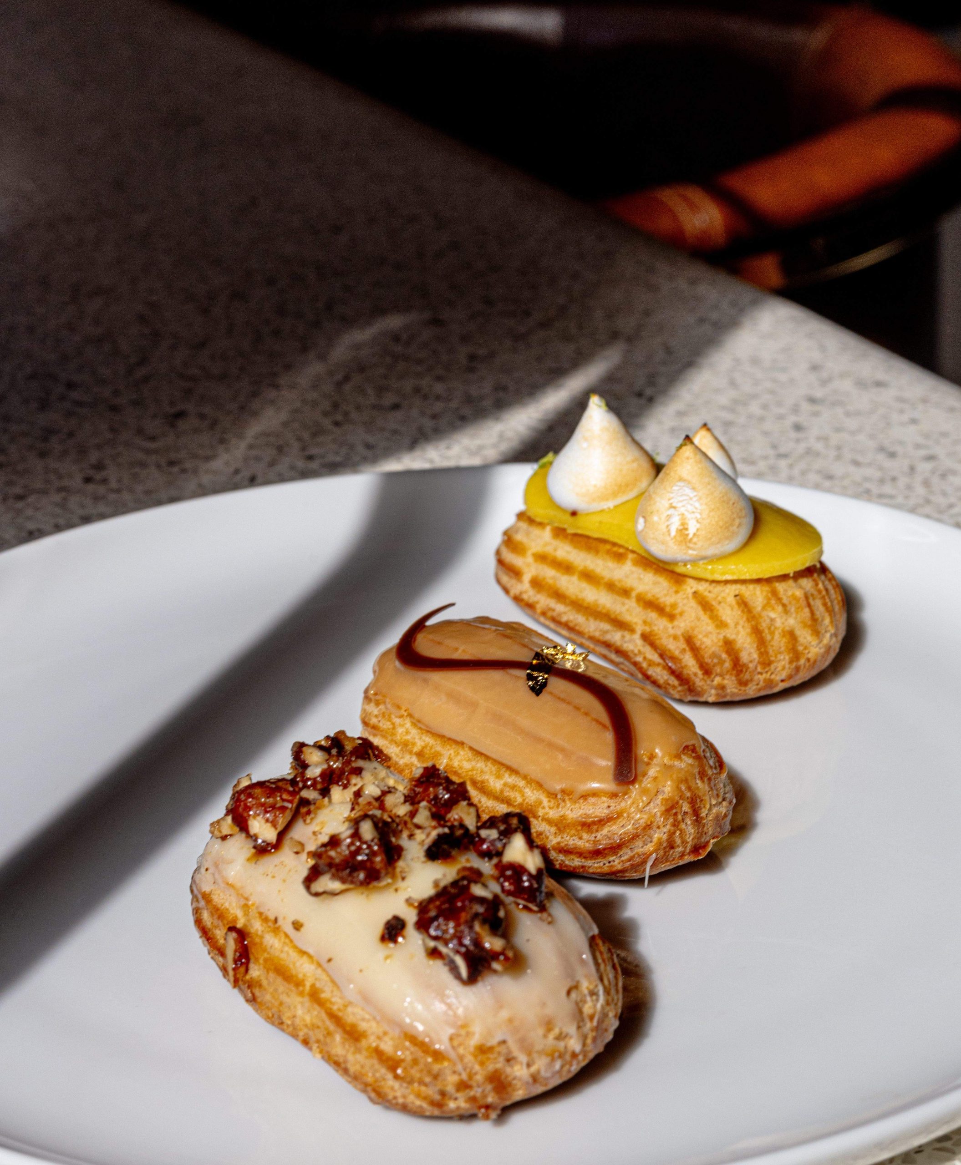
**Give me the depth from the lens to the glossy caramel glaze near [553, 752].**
Roughly 36.3 cm from the viewpoint.

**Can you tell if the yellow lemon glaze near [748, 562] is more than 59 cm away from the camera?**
no

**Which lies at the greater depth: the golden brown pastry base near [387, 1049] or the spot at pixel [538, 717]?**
It would be the spot at pixel [538, 717].

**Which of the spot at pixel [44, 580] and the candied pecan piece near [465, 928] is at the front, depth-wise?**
The candied pecan piece near [465, 928] sits closer.

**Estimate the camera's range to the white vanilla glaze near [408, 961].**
It's roughly 31.4 cm from the lens.

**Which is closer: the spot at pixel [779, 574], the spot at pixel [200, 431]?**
the spot at pixel [779, 574]

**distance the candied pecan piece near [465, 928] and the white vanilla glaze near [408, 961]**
Around 1.2 cm, point to point.

